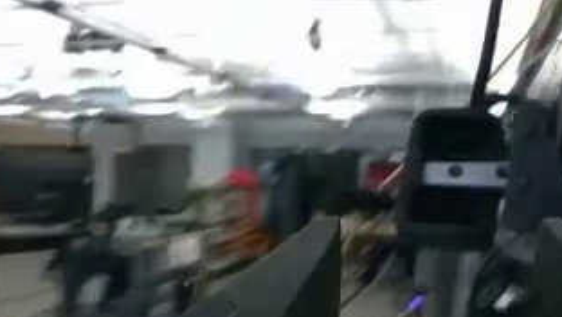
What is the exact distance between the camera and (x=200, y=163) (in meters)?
4.778

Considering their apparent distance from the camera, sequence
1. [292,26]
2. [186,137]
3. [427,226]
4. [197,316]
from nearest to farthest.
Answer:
[197,316]
[427,226]
[292,26]
[186,137]

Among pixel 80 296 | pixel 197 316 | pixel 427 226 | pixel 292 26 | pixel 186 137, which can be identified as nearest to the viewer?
pixel 197 316

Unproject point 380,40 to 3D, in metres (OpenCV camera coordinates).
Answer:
(0.783, -0.919, 4.467)

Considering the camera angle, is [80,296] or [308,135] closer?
[80,296]

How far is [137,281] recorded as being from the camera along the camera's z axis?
4011 mm

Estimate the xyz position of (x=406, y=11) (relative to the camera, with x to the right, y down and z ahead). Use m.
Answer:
(0.885, -1.038, 4.015)

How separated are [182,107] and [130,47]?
59.1 cm

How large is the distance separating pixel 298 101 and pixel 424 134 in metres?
4.454

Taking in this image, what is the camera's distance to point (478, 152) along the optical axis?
252mm

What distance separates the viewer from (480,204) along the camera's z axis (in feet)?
0.789

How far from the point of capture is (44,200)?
167.39 inches

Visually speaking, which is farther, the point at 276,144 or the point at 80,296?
the point at 276,144

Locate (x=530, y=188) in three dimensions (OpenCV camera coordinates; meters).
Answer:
(0.093, 0.011, 0.206)

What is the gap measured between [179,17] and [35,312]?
2.259 m

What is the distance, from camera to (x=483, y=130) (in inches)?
9.70

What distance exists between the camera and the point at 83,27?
14.668 feet

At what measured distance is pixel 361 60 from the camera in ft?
14.952

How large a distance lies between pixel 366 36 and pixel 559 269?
4.500 meters

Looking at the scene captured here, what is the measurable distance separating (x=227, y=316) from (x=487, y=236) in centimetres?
18.5

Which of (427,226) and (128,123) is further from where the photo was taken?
(128,123)

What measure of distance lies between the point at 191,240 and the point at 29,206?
1070mm

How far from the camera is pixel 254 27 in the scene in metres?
4.552
